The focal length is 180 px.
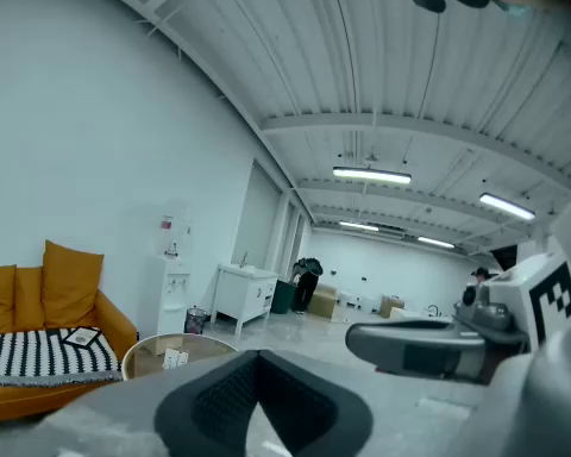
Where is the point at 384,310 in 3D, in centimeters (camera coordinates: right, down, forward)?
(287.6, 217.1, 454.7)

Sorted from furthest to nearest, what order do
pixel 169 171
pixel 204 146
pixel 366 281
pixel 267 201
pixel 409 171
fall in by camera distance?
pixel 366 281
pixel 267 201
pixel 409 171
pixel 204 146
pixel 169 171

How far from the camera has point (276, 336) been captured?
2.051 meters

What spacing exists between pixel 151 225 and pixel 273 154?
213.2 cm

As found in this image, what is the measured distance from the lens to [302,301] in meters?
3.316

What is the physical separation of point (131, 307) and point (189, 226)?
0.840m

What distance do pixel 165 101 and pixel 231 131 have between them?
2.974ft

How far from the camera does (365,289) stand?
16.206ft

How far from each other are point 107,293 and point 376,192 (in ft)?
13.234

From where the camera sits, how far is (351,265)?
516.8 cm

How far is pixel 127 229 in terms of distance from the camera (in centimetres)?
101.6

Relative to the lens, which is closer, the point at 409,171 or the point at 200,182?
the point at 200,182

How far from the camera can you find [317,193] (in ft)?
14.178

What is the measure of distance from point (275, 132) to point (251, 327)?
2.590 meters

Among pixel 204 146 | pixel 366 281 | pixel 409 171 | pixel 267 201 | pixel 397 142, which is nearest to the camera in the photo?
pixel 204 146

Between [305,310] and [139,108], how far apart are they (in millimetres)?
3775

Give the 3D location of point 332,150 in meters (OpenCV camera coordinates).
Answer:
(0.730, -1.189, 2.719)

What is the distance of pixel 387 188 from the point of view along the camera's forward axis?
10.772 feet

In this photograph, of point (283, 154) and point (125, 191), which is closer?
point (125, 191)

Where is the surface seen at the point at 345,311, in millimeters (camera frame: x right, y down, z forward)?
(1641, 2109, 4387)

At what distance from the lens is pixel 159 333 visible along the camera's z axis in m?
0.990

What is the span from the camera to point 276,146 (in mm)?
2818

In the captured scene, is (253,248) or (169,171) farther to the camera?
(253,248)
